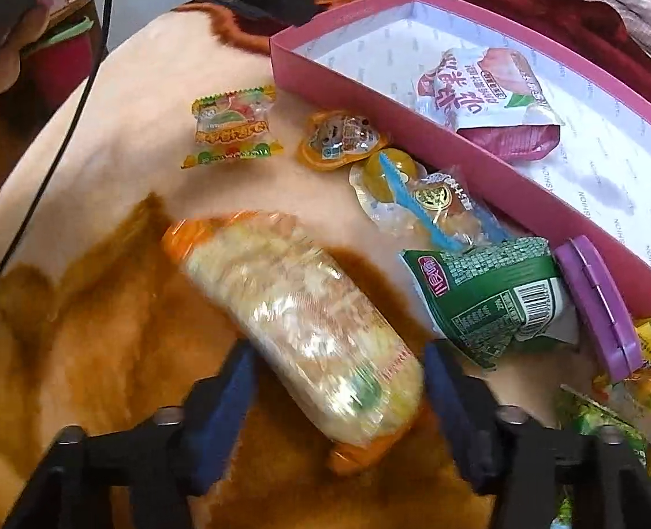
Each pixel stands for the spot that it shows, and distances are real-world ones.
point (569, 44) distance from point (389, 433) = 476 mm
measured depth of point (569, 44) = 300 mm
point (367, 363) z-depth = 102 mm
